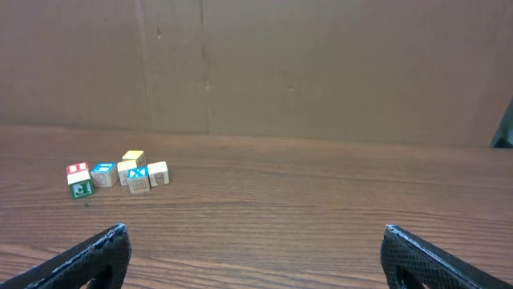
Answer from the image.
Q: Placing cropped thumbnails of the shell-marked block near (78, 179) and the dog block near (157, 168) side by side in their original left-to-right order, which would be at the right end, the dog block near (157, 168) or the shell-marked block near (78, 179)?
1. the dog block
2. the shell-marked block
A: 1
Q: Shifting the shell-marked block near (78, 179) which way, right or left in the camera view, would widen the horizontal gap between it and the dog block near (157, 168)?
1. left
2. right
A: 1
